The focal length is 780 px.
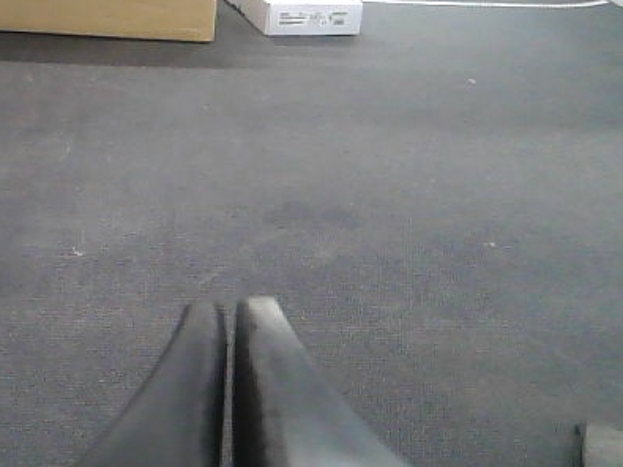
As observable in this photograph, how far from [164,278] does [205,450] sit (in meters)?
0.389

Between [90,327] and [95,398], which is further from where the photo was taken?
[90,327]

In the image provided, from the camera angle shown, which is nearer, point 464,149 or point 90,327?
point 90,327

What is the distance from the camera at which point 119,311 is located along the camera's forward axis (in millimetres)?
430

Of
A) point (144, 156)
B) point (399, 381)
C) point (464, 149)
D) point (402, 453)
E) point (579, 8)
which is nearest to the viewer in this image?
point (402, 453)

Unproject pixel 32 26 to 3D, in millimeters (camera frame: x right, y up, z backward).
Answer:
(-348, 258, -927)

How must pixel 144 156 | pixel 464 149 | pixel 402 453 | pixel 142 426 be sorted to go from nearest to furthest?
1. pixel 142 426
2. pixel 402 453
3. pixel 144 156
4. pixel 464 149

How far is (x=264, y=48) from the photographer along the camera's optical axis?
0.981 meters

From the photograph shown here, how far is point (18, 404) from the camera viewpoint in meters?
0.357

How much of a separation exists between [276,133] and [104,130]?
0.155 meters

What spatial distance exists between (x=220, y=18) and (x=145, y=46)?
204mm

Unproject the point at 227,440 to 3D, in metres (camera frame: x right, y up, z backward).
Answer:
(-0.037, -0.089, -0.345)

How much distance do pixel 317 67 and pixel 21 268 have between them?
0.542 meters

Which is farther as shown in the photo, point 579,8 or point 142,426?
point 579,8

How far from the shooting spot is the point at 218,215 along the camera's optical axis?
0.546 meters

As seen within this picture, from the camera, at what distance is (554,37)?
1.173 meters

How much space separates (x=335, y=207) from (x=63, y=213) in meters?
0.195

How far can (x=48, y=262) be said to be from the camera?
46.5 centimetres

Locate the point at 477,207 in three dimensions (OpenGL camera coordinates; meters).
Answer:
(0.124, 0.020, -0.604)

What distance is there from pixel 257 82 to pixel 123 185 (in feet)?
1.016

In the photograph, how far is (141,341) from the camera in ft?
1.342

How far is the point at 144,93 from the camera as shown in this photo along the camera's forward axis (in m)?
0.771

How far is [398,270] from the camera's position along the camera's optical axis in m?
0.506
